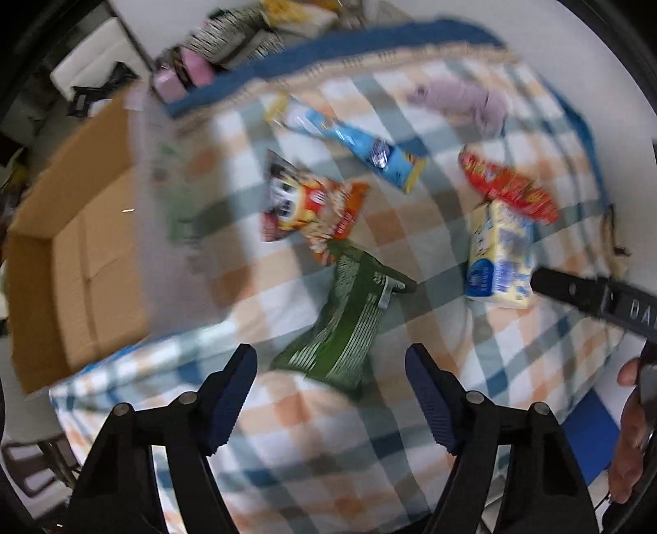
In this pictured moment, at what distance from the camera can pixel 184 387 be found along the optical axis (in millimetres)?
203

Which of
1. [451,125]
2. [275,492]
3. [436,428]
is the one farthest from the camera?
[451,125]

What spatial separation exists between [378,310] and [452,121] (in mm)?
233

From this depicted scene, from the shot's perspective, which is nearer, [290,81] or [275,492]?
[275,492]

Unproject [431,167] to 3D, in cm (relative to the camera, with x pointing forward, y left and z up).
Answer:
(22.6, -10.3, 11.5)

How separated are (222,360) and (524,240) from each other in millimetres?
304

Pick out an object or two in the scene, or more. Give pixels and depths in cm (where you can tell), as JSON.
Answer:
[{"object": "checked tablecloth", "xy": [328, 452], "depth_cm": 20.6}, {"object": "lilac soft toy", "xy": [463, 103], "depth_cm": 21.4}, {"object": "red packet", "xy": [509, 188]}, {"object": "blue packet", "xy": [361, 143], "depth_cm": 20.3}, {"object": "yellow-blue tissue pack", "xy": [499, 259], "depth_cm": 18.2}, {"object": "green packet", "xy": [349, 324]}]

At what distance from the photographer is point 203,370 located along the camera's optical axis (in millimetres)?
208

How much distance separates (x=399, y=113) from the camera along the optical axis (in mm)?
232

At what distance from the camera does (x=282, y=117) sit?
8.54 inches

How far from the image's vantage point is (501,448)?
0.663 ft

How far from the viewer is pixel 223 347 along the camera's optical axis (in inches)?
8.32

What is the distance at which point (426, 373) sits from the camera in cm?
8.0

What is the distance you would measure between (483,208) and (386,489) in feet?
1.026

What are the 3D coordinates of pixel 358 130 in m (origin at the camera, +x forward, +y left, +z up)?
(0.201, -0.025, 0.137)

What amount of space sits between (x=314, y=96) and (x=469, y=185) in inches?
7.93

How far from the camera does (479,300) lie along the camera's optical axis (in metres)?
0.208

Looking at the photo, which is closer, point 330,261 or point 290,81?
point 330,261
